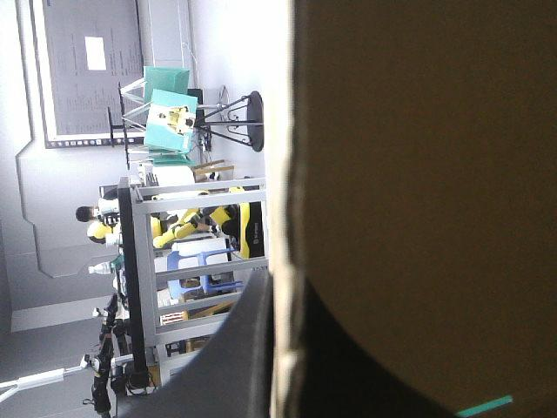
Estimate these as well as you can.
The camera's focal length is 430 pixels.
Q: nearer the camera? the spot at pixel (74, 128) or the spot at pixel (131, 263)
A: the spot at pixel (131, 263)
Q: I want to know how far the spot at pixel (259, 324) is from the camera.
A: 9 centimeters
Q: How distant is the spot at pixel (74, 128) from the spot at pixel (259, 324)?
A: 528 centimeters
Q: Is the spot at pixel (32, 151) less than 300 centimeters from the camera? Write 1 for yes and 0 for no.
A: 0
Q: How far do you reckon the spot at pixel (131, 263) is from the spot at pixel (77, 107)?
A: 378 centimeters
Q: Estimate the real-world distance between the spot at pixel (99, 56) and the spot at pixel (160, 47).
A: 67 centimeters
